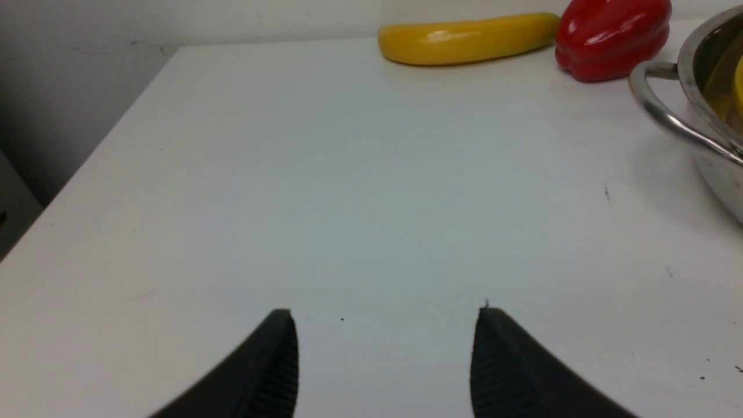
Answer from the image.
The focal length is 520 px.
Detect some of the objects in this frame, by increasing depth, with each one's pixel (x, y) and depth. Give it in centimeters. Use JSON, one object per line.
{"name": "metal pot", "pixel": [708, 60], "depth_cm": 33.9}
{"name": "red bell pepper", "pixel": [597, 40], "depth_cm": 41.4}
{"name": "yellow object", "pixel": [462, 42], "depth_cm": 46.9}

